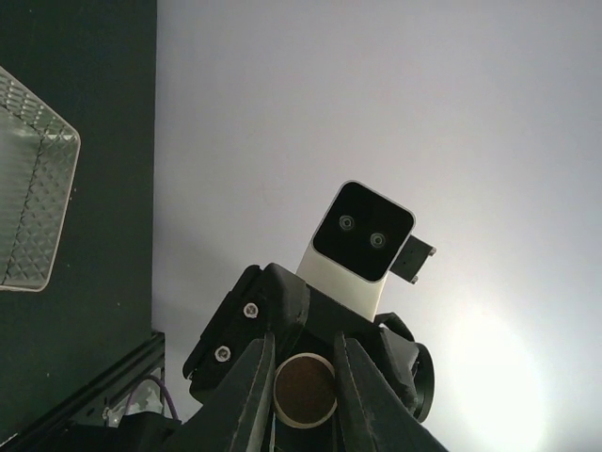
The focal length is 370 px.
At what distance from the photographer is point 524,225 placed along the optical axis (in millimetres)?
681

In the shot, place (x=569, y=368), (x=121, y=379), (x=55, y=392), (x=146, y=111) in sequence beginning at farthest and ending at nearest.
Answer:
1. (x=569, y=368)
2. (x=146, y=111)
3. (x=121, y=379)
4. (x=55, y=392)

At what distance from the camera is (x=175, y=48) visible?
2.368 feet

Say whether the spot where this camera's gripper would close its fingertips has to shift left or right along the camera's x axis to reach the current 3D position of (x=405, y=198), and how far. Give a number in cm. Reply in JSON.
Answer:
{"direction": "right", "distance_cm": 19.6}

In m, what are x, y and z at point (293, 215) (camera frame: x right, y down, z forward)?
(-0.018, -0.025, 0.725)

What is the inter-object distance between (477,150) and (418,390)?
1.847ft

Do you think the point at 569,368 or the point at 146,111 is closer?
the point at 146,111

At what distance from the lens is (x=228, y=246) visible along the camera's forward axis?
732 mm

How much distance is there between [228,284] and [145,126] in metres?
0.330

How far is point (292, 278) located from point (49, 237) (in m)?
0.317

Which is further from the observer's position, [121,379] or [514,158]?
[514,158]

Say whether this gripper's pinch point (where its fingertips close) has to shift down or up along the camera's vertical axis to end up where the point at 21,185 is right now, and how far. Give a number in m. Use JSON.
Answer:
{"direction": "up", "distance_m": 0.077}

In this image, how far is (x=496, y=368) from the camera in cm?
69.8

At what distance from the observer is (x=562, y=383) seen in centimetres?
68.7

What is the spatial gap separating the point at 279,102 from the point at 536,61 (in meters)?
0.480

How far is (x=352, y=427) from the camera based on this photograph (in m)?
0.055

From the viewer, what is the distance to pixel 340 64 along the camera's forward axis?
2.326 feet

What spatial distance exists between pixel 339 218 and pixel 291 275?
41 millimetres

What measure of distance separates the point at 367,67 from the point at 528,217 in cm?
41.3

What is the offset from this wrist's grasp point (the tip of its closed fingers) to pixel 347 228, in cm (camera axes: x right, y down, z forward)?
(2.3, -3.3, 9.6)

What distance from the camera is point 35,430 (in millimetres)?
406

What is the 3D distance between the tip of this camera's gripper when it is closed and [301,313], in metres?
0.034

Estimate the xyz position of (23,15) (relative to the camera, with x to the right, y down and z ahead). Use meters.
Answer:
(-0.285, -0.216, 0.373)

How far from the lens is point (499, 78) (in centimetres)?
67.8

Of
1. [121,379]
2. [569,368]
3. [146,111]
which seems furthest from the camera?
[569,368]

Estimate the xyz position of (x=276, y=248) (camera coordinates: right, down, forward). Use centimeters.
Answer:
(-5.2, 4.0, 72.9)

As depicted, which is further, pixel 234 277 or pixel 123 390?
pixel 234 277
